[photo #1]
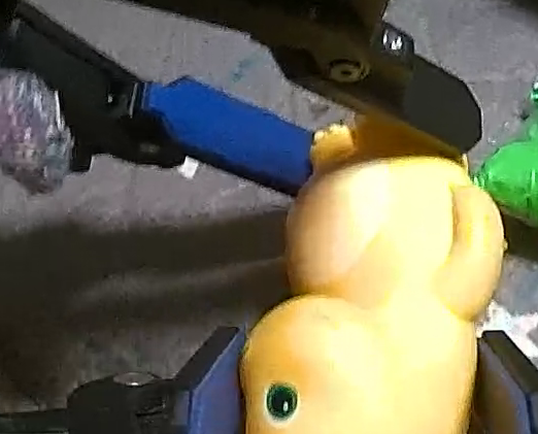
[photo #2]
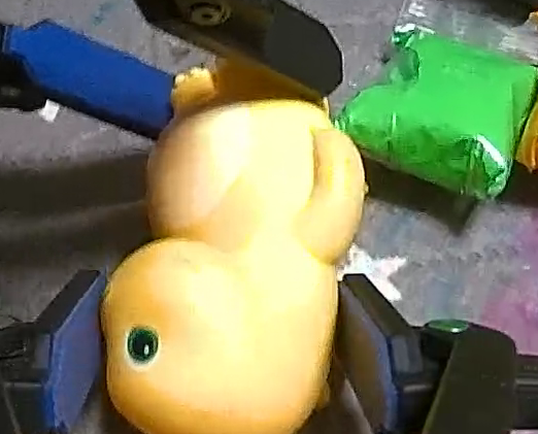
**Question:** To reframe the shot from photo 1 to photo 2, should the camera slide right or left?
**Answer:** Right

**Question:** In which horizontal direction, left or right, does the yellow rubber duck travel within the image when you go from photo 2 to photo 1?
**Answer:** Right

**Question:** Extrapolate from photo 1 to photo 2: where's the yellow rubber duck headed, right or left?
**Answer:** Left

